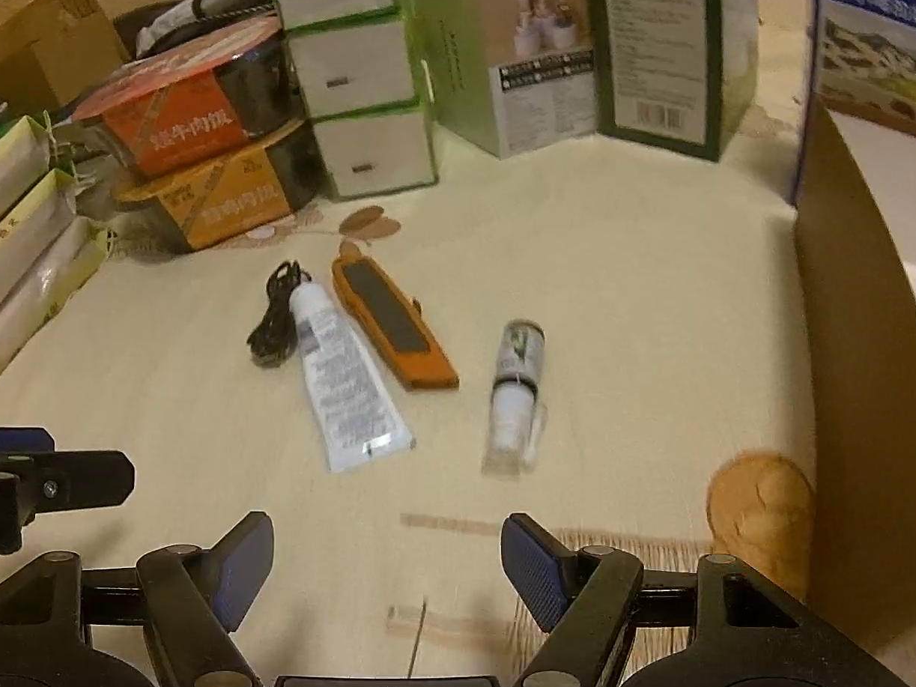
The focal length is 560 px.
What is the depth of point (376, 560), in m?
0.246
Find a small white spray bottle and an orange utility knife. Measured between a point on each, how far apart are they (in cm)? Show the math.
Small white spray bottle: at (514, 385), depth ≈ 27.6 cm
Orange utility knife: at (391, 321), depth ≈ 33.5 cm
Difference across the image ≈ 7.3 cm
Depth difference = 33.5 − 27.6 = 5.9 cm
Distance = √(difference across the image² + depth difference²) = √(7.3² + 5.9²) = 9.4 cm
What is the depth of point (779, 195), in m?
0.376
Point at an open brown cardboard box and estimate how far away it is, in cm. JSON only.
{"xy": [866, 351], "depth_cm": 17.1}
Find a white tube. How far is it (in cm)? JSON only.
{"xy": [344, 389], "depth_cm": 31.7}
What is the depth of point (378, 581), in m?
0.238
